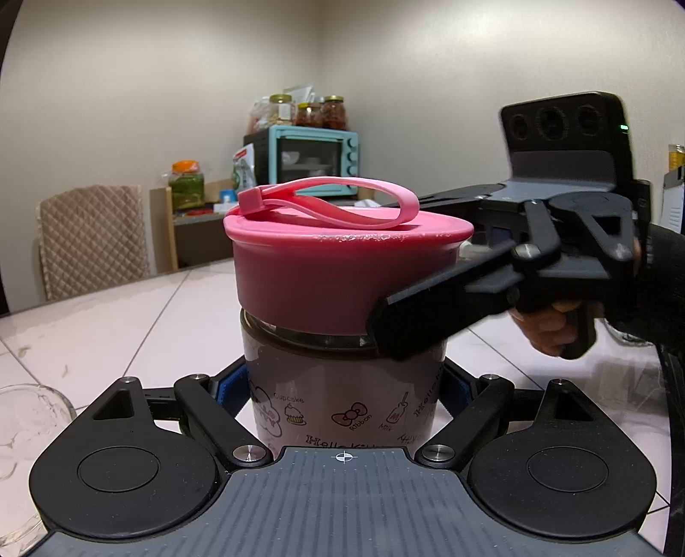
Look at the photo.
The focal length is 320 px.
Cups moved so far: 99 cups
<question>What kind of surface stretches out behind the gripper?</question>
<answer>It is a pale, glossy surface with thin dark lines dividing it like tiles.</answer>
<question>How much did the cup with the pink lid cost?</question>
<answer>The photo can't tell us its price.</answer>
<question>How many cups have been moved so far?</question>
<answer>99 cups have been moved so far.</answer>
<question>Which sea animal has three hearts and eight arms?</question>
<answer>The octopus has three hearts and eight arms.</answer>
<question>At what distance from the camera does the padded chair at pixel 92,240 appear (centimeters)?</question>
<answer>83.4</answer>
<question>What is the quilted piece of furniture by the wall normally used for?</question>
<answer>It is normally used for sitting on.</answer>
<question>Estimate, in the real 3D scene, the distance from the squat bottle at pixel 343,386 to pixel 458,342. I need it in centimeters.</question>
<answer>25.1</answer>
